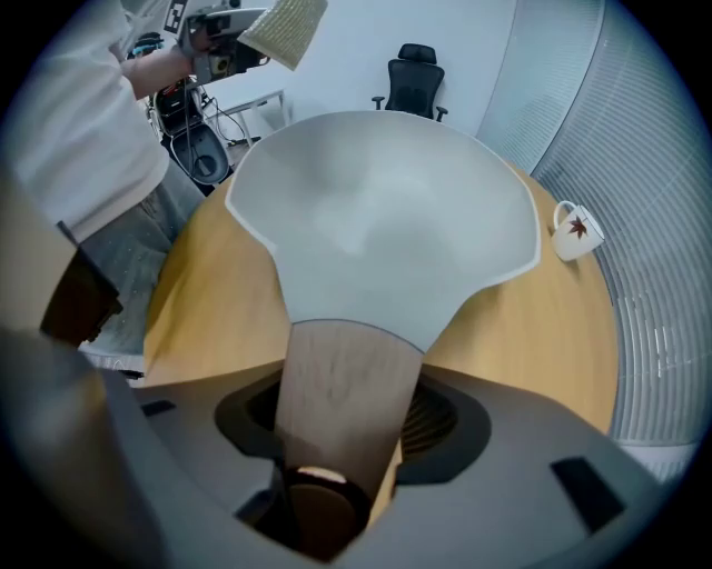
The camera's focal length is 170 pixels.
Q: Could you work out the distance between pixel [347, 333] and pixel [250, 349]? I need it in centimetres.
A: The distance separating pixel [347, 333] and pixel [250, 349] is roughly 14.7 centimetres.
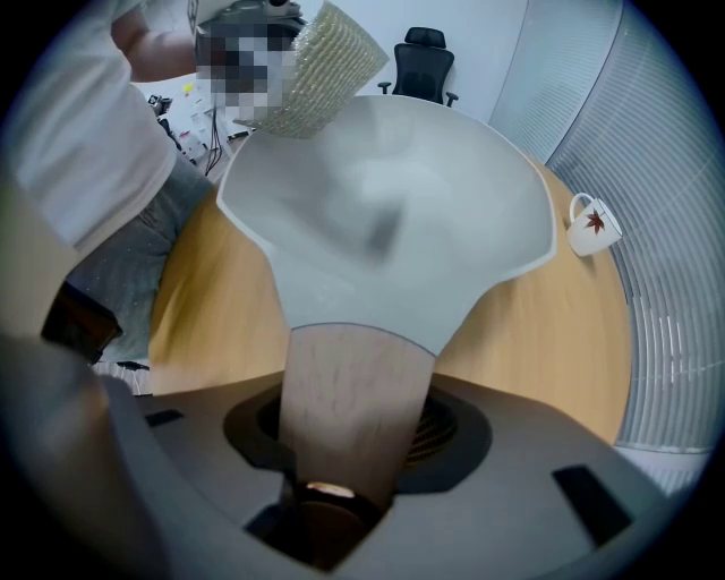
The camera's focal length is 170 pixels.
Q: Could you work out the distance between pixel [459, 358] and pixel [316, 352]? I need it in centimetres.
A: The distance separating pixel [459, 358] and pixel [316, 352] is roughly 14.8 centimetres.
